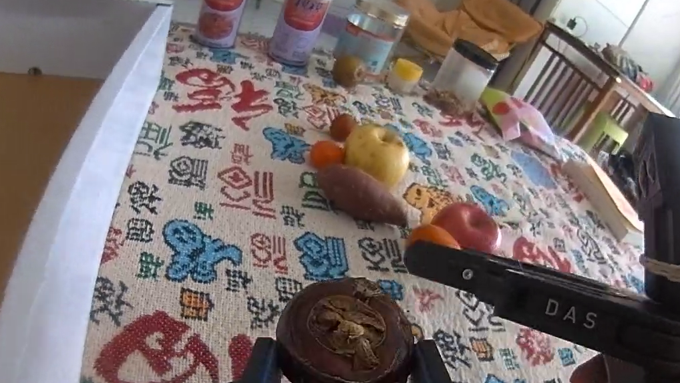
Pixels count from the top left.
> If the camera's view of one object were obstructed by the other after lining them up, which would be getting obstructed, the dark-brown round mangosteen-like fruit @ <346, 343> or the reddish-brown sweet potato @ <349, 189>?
the reddish-brown sweet potato
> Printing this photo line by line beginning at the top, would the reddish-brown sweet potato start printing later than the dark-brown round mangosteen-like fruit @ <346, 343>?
no
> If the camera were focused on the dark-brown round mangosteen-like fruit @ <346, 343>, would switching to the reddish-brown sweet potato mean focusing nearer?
no
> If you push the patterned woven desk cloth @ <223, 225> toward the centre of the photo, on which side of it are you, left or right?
left
